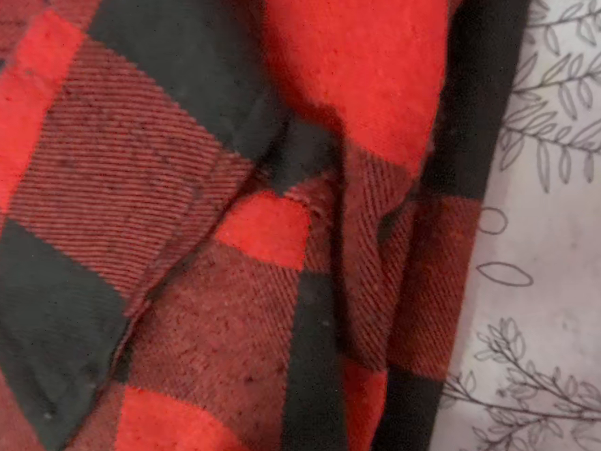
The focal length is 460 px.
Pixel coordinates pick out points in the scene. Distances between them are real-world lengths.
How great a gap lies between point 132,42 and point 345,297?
59mm

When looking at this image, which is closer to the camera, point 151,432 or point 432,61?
point 432,61

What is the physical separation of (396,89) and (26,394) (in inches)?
4.04

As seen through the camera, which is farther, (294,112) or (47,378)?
(47,378)

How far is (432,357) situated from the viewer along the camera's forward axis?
10.1 centimetres

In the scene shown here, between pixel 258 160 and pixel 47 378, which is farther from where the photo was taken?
pixel 47 378

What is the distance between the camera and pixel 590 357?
9.3cm

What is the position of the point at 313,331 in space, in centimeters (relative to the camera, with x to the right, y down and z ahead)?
(0.3, 1.9, 8.9)

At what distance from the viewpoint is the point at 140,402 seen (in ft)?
0.34

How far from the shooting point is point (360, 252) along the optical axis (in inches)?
3.42

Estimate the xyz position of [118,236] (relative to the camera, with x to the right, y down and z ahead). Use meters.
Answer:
(-0.036, 0.002, 0.092)

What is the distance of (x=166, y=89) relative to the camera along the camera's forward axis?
8.3cm

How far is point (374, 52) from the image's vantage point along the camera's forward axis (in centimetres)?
8.0

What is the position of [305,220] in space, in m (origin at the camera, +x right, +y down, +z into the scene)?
(0.001, -0.001, 0.086)

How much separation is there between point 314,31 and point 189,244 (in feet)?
0.14

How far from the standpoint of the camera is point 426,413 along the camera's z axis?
10.4 centimetres

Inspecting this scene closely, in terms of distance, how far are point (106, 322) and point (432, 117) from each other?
0.08 m

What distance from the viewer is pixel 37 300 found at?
0.338 feet

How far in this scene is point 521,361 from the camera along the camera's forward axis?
99 mm

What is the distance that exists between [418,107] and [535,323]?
0.172 feet

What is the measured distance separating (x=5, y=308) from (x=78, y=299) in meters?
0.02
